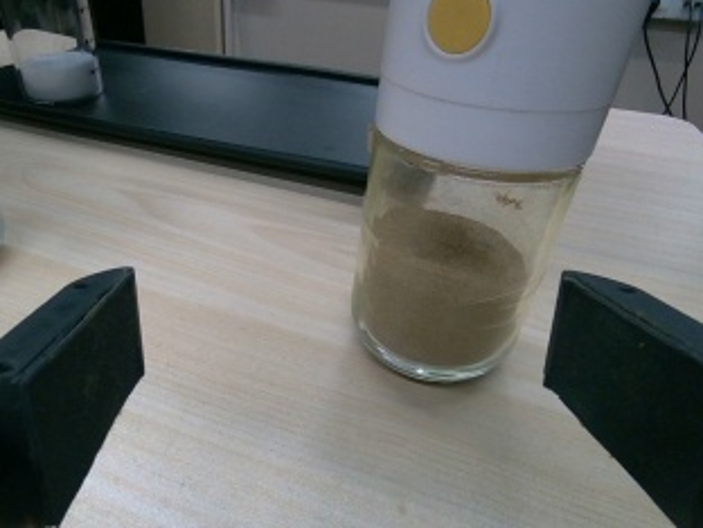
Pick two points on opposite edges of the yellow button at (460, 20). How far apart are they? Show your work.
True size ≈ 1.3 cm
Endpoints: (429, 20), (490, 20)
Size in pixels = 490 − 429 = 61 px
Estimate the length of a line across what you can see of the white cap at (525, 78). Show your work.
True size ≈ 5.5 cm
Endpoints: (381, 78), (620, 78)
Size in pixels = 620 − 381 = 239 px
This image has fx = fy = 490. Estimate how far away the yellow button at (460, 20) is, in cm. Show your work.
Depth = focal length × true size / size in pixels = 490 × 1.3 / 61 = 10.4 cm
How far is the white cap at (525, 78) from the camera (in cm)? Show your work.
Depth = focal length × true size / size in pixels = 490 × 5.5 / 239 = 11.3 cm
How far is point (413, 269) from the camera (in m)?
0.143
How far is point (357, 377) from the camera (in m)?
0.171
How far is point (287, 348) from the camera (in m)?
0.181
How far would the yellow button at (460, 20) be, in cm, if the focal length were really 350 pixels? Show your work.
Depth = focal length × true size / size in pixels = 350 × 1.3 / 61 = 7.5 cm
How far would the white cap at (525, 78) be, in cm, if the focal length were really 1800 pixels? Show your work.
Depth = focal length × true size / size in pixels = 1800 × 5.5 / 239 = 41.4 cm
